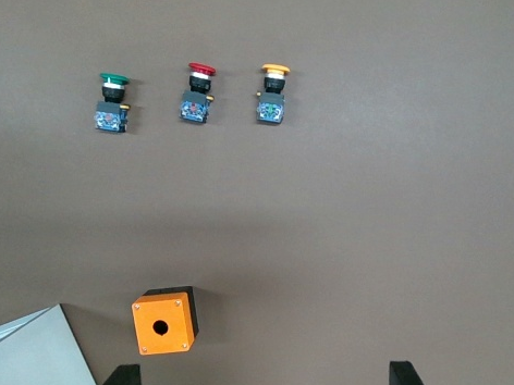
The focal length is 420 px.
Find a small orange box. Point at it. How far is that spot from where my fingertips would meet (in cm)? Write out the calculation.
Where the fingertips would meet: pixel (265, 370), depth ≈ 16.4 cm
Small orange box: pixel (166, 323), depth ≈ 59.7 cm
Forward = object depth − fingertip depth = 59.7 − 16.4 = 43.3 cm
Right of the fingertips ≈ -17.0 cm
Down from the fingertips ≈ 9.2 cm
Distance = √(forward² + right² + down²) = √(43.3² + (-17.0)² + 9.2²) = 47.4 cm
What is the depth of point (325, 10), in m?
0.588
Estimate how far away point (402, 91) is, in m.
0.604
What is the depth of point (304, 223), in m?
0.634
